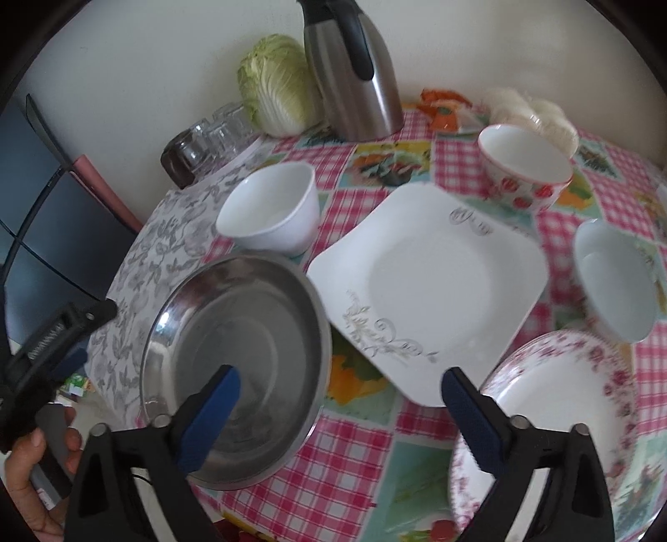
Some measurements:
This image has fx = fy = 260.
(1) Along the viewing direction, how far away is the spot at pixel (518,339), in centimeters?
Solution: 16.9 cm.
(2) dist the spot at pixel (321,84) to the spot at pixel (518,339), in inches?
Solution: 16.1 in.
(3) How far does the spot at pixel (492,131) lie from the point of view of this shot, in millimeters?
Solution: 209 mm.
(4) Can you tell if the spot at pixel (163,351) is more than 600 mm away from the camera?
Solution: No.
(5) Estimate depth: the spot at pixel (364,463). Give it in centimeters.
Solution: 16.1 cm.
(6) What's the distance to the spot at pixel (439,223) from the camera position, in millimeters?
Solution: 228 mm.
